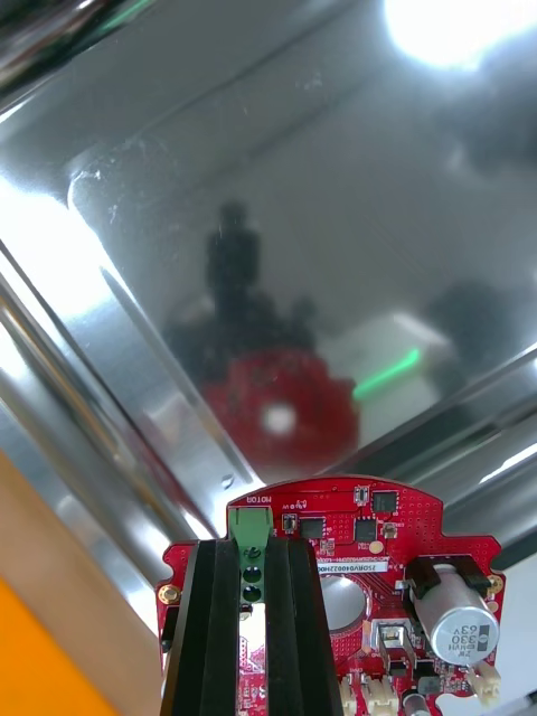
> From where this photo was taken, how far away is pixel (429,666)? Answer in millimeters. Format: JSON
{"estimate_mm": 120}
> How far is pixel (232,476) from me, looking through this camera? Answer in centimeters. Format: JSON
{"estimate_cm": 17.9}
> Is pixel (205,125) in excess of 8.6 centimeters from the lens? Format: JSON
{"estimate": true}
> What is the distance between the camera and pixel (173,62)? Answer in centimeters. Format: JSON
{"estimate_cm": 14.5}
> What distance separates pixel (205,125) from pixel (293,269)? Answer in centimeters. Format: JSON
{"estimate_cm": 5.8}
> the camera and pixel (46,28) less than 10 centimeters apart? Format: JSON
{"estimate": false}
